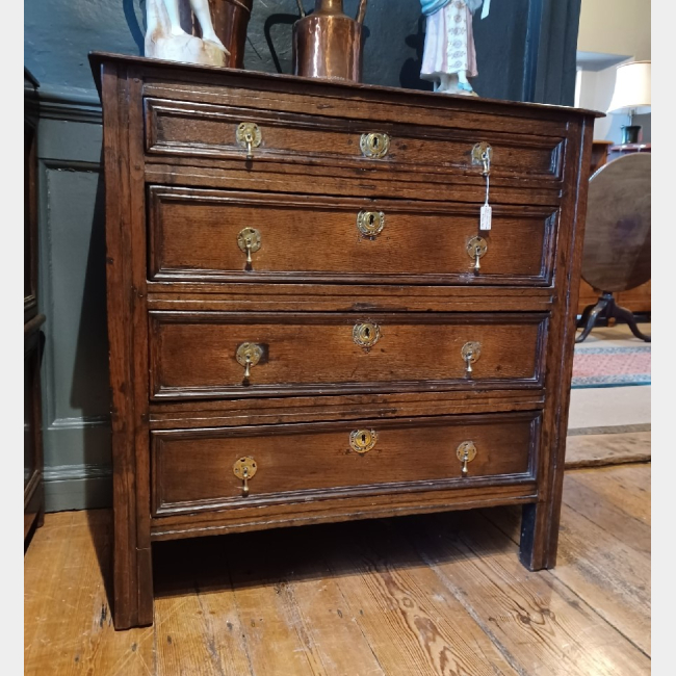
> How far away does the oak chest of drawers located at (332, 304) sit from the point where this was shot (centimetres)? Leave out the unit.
179.1
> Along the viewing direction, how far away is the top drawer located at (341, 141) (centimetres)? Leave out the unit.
175.5
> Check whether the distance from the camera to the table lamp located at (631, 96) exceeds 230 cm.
yes
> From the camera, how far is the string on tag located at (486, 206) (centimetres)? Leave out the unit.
183.8
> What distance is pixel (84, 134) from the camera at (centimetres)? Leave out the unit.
210.8
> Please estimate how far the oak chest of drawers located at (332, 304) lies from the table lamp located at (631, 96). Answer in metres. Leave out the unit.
3.567
